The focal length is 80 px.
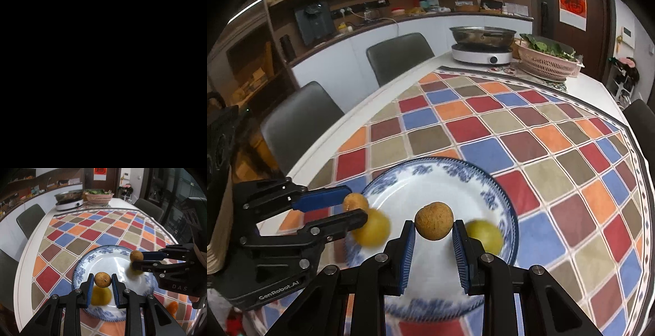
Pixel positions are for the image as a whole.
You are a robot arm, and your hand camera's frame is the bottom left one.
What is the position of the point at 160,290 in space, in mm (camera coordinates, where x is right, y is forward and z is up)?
(178, 178, -105)

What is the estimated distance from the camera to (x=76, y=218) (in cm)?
41.0

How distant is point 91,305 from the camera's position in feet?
0.488

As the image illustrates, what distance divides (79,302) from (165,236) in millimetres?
547

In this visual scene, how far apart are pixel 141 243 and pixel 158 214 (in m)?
0.498

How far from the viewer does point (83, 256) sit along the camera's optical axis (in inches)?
9.64

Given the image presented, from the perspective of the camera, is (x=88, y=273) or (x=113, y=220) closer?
(x=88, y=273)

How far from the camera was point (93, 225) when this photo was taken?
36.0 centimetres

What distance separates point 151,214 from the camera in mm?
556

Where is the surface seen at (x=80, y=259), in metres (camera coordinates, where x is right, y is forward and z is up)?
(-0.062, 0.219, -0.010)

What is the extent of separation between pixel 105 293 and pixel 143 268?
8.3 cm

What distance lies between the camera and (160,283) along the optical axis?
0.075 meters

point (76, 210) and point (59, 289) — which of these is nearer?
point (59, 289)

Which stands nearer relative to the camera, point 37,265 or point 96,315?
point 96,315

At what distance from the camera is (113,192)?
1729 millimetres

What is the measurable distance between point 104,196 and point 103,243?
450 mm

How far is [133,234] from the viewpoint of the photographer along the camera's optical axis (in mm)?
335

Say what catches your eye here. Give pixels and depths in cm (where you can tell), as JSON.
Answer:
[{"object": "blue-and-white plate", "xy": [82, 266], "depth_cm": 21.0}, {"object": "hotpot cooker", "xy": [69, 201], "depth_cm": 47.6}, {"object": "small brown round fruit", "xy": [102, 279], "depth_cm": 11.8}, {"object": "yellow fruit", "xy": [101, 295], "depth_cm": 13.5}, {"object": "checkered cloth", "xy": [90, 235], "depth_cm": 31.0}, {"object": "orange", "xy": [172, 307]}]
